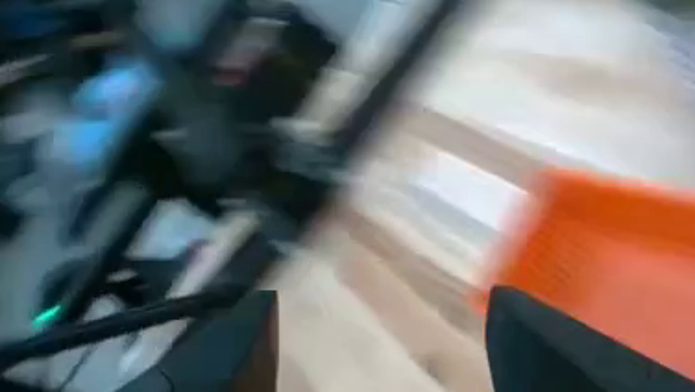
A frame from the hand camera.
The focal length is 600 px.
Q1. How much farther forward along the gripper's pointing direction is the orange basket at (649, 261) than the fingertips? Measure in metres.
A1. The orange basket at (649, 261): 0.272 metres.

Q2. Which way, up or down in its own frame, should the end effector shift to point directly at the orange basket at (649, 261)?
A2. Move down.

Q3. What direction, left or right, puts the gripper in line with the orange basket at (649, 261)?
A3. Right, as far as I can tell.

